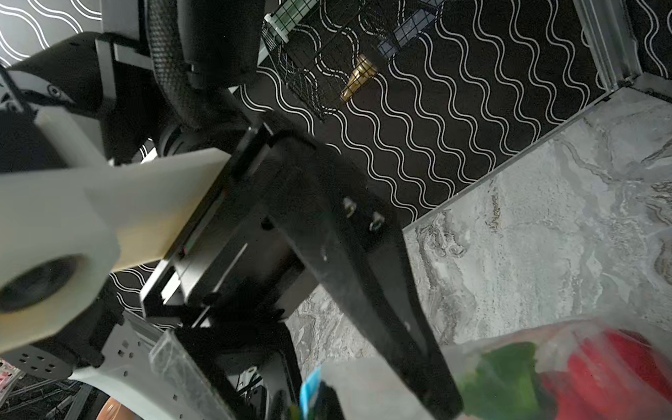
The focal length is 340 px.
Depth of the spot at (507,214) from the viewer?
around 20.7 in
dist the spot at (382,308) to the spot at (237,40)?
around 5.0 in
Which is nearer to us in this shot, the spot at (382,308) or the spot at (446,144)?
the spot at (382,308)
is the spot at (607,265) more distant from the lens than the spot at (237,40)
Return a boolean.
true
